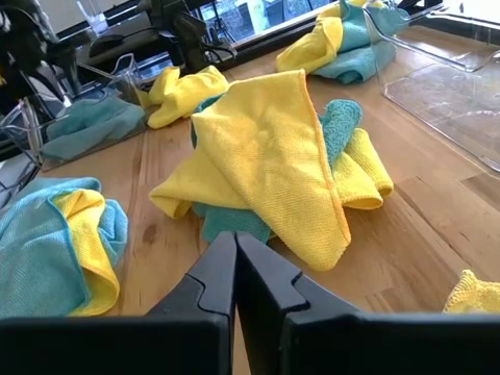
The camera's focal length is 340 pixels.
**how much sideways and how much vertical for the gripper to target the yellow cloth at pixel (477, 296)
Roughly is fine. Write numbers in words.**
Right: fourteen centimetres, down: seven centimetres.

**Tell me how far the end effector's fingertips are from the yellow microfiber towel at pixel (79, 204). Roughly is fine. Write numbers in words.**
Twenty-nine centimetres.

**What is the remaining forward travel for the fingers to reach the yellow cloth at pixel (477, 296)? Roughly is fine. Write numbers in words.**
Six centimetres.

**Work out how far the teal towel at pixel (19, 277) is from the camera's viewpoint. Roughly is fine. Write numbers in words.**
Twenty-nine centimetres.

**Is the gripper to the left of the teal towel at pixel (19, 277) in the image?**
No.

